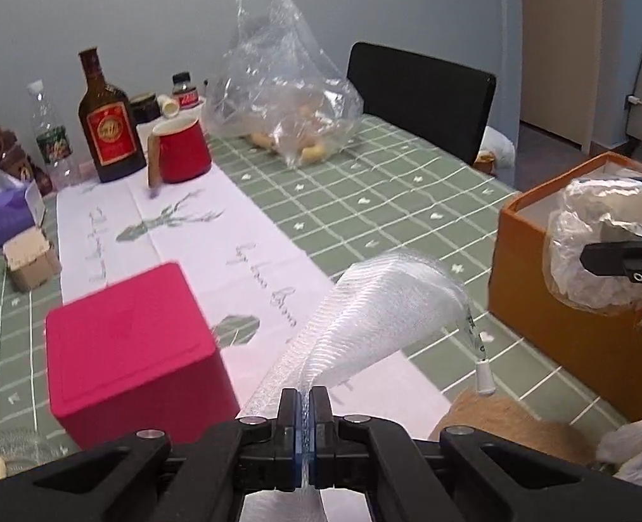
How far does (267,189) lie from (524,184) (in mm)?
1732

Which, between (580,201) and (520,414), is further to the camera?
(520,414)

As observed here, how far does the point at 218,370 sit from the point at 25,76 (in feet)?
2.716

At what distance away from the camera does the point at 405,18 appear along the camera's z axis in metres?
1.146

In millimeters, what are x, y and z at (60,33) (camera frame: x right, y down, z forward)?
(-506, -457, 753)

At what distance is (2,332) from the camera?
49.0 centimetres

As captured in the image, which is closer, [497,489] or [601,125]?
[497,489]

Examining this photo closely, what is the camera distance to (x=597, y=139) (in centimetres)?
223.5

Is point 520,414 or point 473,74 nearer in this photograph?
point 520,414

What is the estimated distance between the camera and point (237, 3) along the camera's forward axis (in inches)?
33.56

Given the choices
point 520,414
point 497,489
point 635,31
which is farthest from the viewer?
point 635,31

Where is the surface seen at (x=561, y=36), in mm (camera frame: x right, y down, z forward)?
(1306, -1234, 2132)

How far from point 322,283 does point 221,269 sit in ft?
0.408

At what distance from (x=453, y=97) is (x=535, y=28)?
2107 millimetres

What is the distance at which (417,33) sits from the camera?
3.900 feet

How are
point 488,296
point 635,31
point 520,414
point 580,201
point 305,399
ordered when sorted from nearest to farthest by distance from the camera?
point 305,399, point 580,201, point 520,414, point 488,296, point 635,31

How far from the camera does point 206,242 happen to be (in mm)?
592

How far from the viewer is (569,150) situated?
2.353 meters

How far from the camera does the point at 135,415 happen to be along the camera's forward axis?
26.9 cm

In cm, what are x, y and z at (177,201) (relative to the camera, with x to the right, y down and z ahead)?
(-21.8, -9.3, 70.0)

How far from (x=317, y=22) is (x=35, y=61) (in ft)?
2.100

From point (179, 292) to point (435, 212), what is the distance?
36.9 centimetres

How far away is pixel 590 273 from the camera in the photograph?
214 millimetres
